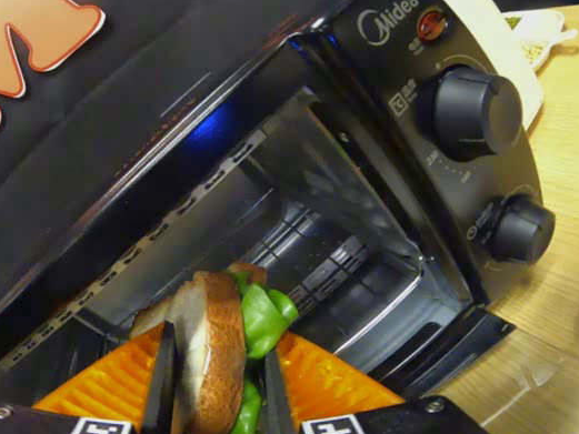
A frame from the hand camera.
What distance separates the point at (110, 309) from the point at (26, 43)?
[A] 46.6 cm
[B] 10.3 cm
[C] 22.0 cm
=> [A]
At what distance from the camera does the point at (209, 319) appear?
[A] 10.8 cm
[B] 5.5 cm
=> [A]
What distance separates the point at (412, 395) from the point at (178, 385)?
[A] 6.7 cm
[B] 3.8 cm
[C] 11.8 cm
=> [C]
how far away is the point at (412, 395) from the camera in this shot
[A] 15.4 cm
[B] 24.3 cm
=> [A]
